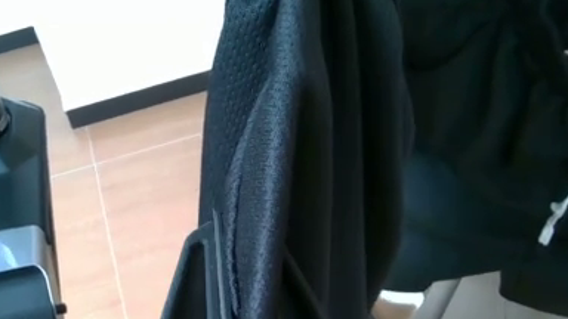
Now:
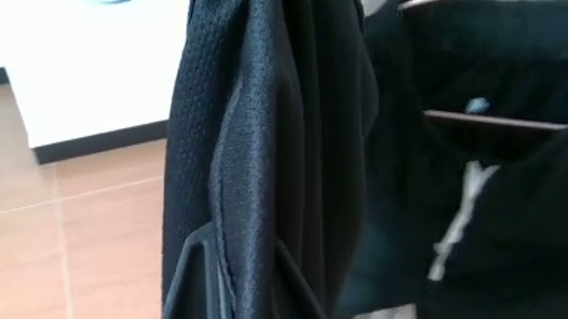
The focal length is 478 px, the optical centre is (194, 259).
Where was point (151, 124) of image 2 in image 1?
[191, 77]
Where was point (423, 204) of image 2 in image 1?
[538, 159]
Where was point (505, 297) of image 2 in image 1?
out of view
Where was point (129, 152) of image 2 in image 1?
[167, 109]
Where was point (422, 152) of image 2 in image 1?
[545, 100]
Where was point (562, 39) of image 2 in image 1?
out of view
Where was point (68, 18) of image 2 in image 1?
out of view
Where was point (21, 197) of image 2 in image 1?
[58, 163]
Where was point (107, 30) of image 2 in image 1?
out of view
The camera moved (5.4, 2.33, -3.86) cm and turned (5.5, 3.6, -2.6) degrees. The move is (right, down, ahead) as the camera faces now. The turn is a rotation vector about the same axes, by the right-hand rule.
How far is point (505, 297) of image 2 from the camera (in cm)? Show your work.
Same point in image 1: out of view, so can't triangulate
Depth by eye ≈ 55.5 cm
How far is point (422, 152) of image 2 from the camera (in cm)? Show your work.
Same point in image 1: (545, 100)
Lens distortion: too large to triangulate
Depth by eye ≈ 47.2 cm
